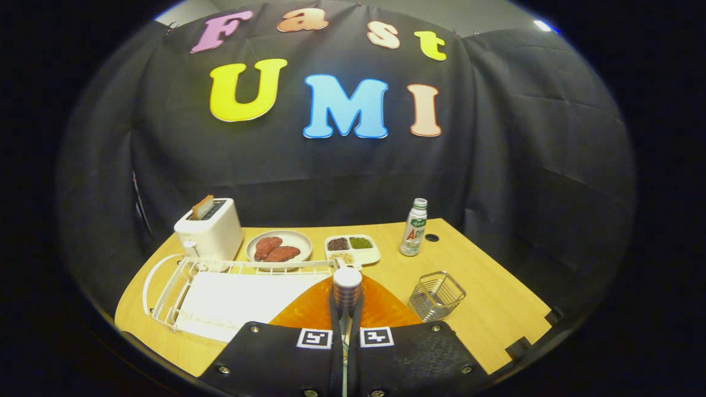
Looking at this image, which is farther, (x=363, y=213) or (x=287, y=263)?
(x=363, y=213)

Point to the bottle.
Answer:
[414,227]

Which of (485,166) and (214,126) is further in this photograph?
(485,166)

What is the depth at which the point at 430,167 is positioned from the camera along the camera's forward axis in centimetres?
93.3

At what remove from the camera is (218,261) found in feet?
1.245

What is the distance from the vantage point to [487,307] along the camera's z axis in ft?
1.103

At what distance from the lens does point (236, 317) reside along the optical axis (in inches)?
11.09

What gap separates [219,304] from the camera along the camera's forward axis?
0.303 meters

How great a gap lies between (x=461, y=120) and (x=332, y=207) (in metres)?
0.842

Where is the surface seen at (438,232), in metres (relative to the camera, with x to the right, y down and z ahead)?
(0.345, 0.157, 0.739)

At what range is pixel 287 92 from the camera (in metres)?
0.637

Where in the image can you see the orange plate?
[319, 309]

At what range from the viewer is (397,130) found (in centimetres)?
82.6

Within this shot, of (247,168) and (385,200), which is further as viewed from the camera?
(385,200)

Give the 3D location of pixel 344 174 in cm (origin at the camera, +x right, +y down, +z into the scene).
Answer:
(-3.5, -11.5, 81.5)

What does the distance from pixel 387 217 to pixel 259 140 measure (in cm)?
69.2

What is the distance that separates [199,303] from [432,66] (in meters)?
1.398

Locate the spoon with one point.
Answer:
(347, 287)

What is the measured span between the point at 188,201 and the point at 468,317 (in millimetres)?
1042

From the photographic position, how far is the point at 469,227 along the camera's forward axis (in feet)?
3.139
